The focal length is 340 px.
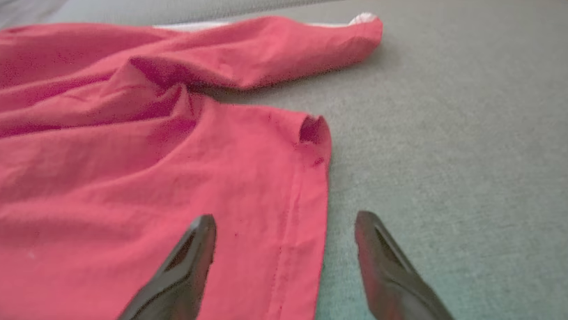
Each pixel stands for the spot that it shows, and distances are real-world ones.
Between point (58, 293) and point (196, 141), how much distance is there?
0.09m

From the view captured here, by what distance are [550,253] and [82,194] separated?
20.8 cm

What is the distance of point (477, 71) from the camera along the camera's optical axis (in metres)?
0.24

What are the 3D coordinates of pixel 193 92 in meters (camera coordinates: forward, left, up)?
(0.226, 0.058, 0.043)

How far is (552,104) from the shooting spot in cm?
20.4

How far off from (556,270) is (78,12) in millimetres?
707

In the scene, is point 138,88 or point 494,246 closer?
point 494,246

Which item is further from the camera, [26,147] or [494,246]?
[26,147]

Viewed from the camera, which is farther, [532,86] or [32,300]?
[532,86]

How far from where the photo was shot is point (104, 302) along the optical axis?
13.1cm

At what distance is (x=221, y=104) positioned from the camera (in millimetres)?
206

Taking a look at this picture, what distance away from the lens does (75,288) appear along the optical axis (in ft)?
0.45

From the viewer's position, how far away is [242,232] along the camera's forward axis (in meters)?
0.15

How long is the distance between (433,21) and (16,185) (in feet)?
1.08

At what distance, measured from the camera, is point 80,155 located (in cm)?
17.1

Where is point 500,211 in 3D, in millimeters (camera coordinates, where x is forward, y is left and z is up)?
(150, -95, -23)

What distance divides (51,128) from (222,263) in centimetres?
12.3

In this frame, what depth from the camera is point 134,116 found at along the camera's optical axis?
190 millimetres

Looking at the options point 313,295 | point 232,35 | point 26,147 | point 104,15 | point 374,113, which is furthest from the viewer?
point 104,15

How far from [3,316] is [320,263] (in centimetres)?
13.1

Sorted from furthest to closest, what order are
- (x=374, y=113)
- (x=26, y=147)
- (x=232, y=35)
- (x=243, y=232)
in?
(x=232, y=35), (x=374, y=113), (x=26, y=147), (x=243, y=232)

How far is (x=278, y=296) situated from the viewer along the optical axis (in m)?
0.13

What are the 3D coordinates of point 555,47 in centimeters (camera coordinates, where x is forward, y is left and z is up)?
(26.2, -20.1, 8.4)
